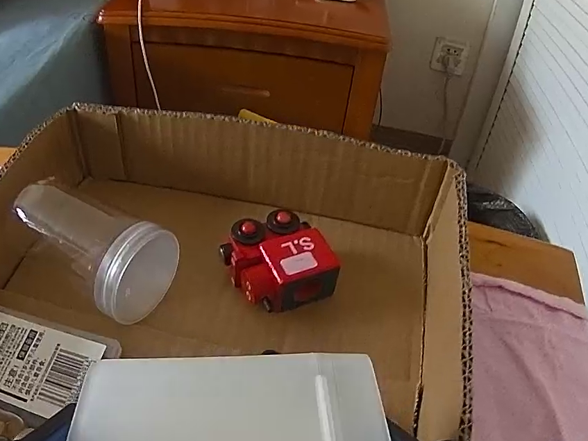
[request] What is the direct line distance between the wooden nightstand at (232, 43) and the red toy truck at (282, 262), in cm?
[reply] 63.3 centimeters
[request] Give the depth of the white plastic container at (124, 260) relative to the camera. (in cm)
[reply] 24.2 centimeters
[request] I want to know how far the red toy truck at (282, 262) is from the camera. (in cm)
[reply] 26.7 centimeters
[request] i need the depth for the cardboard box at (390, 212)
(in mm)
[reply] 314 millimeters
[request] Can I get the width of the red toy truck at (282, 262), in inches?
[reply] 2.1 inches
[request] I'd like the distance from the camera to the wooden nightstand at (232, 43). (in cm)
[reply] 76.5 centimeters
